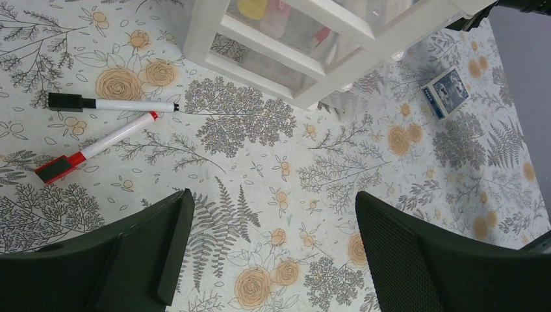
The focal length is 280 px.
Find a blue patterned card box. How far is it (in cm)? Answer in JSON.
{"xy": [444, 91], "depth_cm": 45.5}
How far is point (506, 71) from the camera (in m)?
0.624
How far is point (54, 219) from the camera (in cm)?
22.7
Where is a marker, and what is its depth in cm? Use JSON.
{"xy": [54, 170], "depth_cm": 22.3}
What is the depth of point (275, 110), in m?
0.334
